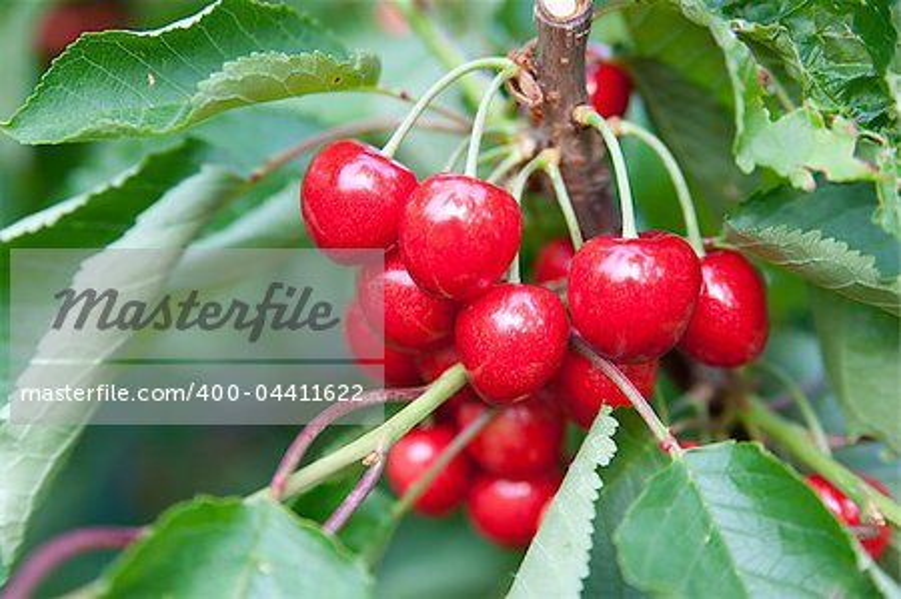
the cherry at (633, 293) depth value (centimeters): 35.4
sensor-to-cluster of red cherry at (511, 319) distance (centimeters): 36.0
distance camera to the point at (197, 155) (centimeters): 44.6
depth to the point at (41, 455) (centimeters): 39.8
